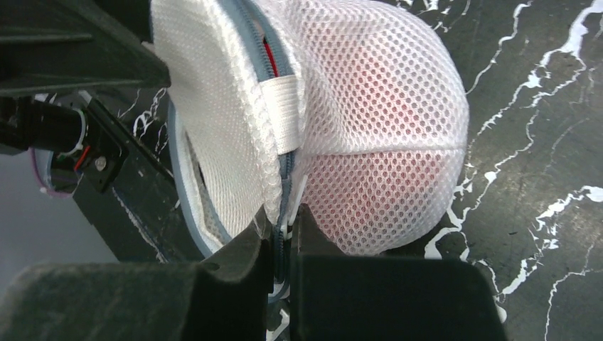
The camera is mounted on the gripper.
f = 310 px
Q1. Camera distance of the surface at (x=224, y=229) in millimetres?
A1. approximately 207 mm

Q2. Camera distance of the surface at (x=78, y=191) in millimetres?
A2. approximately 422 mm

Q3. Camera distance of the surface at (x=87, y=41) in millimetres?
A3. approximately 135 mm

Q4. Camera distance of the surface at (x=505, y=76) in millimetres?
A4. approximately 213 mm

